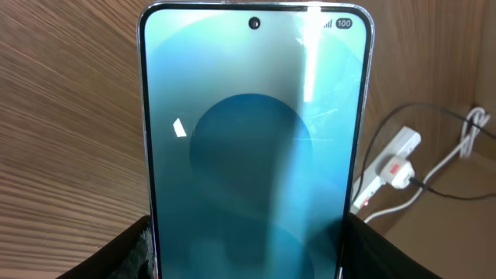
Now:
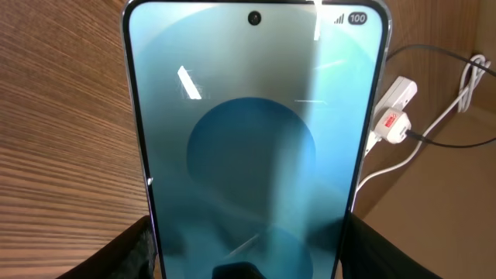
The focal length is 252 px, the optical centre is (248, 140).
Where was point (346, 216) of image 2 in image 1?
on the gripper
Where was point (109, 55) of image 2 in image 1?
hidden
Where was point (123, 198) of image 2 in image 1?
hidden
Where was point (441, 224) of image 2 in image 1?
[442, 268]
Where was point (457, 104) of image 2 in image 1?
[459, 150]
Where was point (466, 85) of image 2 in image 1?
[467, 134]
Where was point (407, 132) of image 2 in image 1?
[410, 179]
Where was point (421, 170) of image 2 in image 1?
[423, 212]
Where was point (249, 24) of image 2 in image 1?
moved
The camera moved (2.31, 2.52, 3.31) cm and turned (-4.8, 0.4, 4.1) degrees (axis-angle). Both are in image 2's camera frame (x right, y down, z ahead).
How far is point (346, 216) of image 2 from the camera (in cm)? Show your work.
Match in image 1: it moves with the camera, so can't triangulate
Depth by eye: about 8.8 cm
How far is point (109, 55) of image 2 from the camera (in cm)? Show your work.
Match in image 1: hidden, so can't triangulate
Depth by eye: about 17.7 cm
